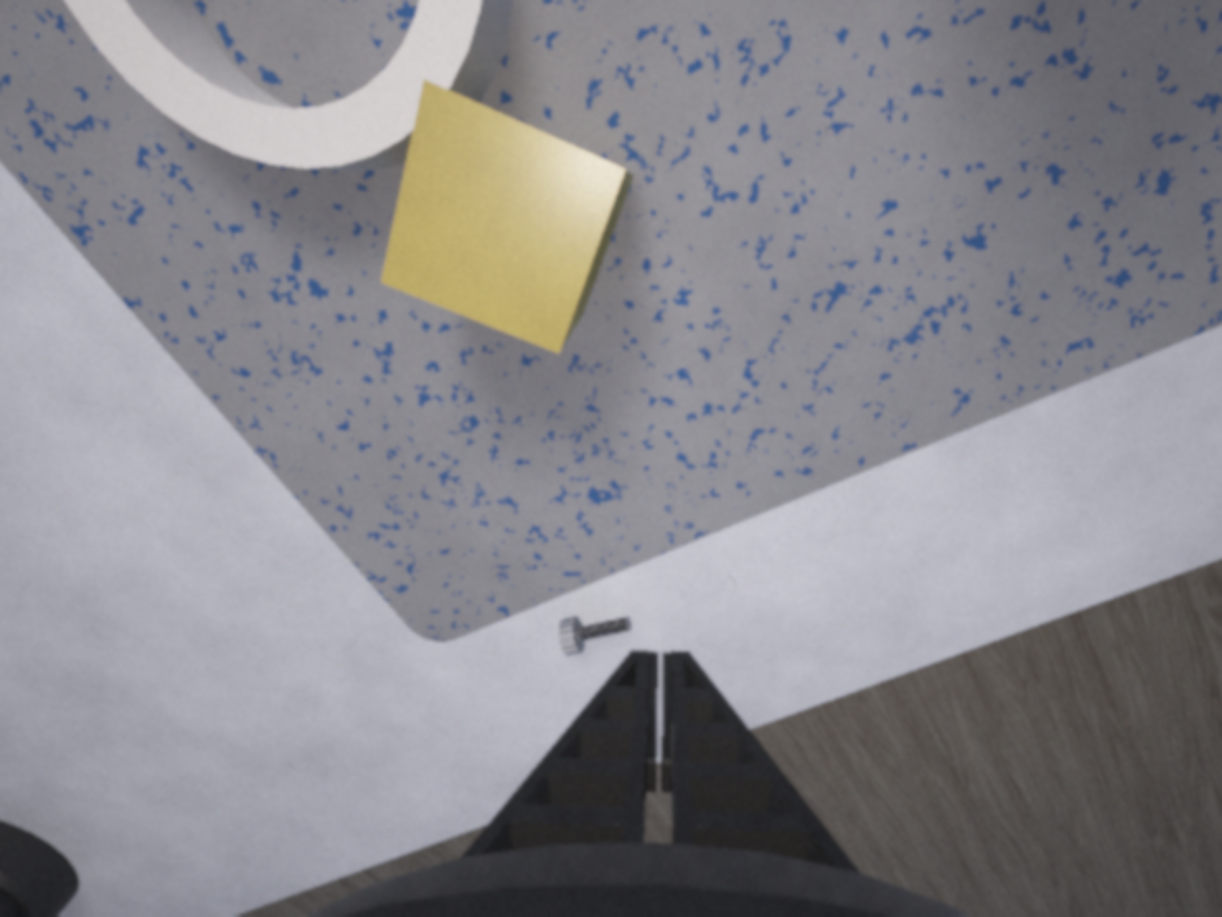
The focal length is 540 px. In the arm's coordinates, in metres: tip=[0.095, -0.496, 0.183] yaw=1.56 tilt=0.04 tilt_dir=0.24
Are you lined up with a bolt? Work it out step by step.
Bolt: pixel (580, 633)
Spot straight below the gripper: (660, 427)
Error right in the image ≈ -0.031 m
Error up in the image ≈ -0.085 m
Image right, in the arm's axes = (cos(yaw), sin(yaw)) = (cos(1.56), sin(1.56)) = (0.011, 1.000)
Image up, in the arm's axes = (-sin(yaw), cos(yaw)) = (-1.000, 0.011)
Move = error right × image right + error up × image up = -0.031 × (0.011, 1.000) + (-0.085) × (-1.000, 0.011) = (0.085, -0.032) m
Target = tip + move = (0.095, -0.496) + (0.085, -0.032) = (0.180, -0.528) m
Distance to move = √(0.085² + (-0.032)²) = 0.091 m
Lined up (within 0.02 m)? 0.091 ≥ 0.02, so no
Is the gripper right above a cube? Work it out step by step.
Cube: pixel (501, 219)
Spot straight below the gripper: (660, 427)
Error right in the image ≈ -0.037 m
Error up in the image ≈ 0.071 m
Image right, in the arm's axes = (cos(yaw), sin(yaw)) = (cos(1.56), sin(1.56)) = (0.011, 1.000)
Image up, in the arm's axes = (-sin(yaw), cos(yaw)) = (-1.000, 0.011)
Move = error right × image right + error up × image up = -0.037 × (0.011, 1.000) + 0.071 × (-1.000, 0.011) = (-0.071, -0.036) m
Target = tip + move = (0.095, -0.496) + (-0.071, -0.036) = (0.024, -0.532) m
Distance to move = √((-0.071)² + (-0.036)²) = 0.080 m
Lined up (within 0.02 m)? 0.080 ≥ 0.02, so no
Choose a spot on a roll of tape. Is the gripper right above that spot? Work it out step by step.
Roll of tape: pixel (202, 82)
Spot straight below the gripper: (660, 427)
Error right in the image ≈ -0.112 m
Error up in the image ≈ 0.101 m
Image right, in the arm's axes = (cos(yaw), sin(yaw)) = (cos(1.56), sin(1.56)) = (0.011, 1.000)
Image up, in the arm's axes = (-sin(yaw), cos(yaw)) = (-1.000, 0.011)
Move = error right × image right + error up × image up = -0.112 × (0.011, 1.000) + 0.101 × (-1.000, 0.011) = (-0.102, -0.111) m
Target = tip + move = (0.095, -0.496) + (-0.102, -0.111) = (-0.007, -0.607) m
Distance to move = √((-0.102)² + (-0.111)²) = 0.151 m
Lined up (within 0.02 m)? 0.151 ≥ 0.02, so no
